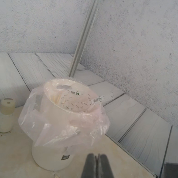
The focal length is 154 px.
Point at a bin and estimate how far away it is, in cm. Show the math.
Position in the image: (50, 155)
Edges: (33, 141), (94, 91)
Apparent size = √((94 - 33)² + (141 - 91)²) = 79 px
Physical size ≈ 24.0 cm
Depth = focal length · physical size / apparent size = 154 · 24.0 / 79 = 46.8 cm
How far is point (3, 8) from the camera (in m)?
0.50
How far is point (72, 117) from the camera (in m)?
0.42
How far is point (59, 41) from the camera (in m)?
0.77
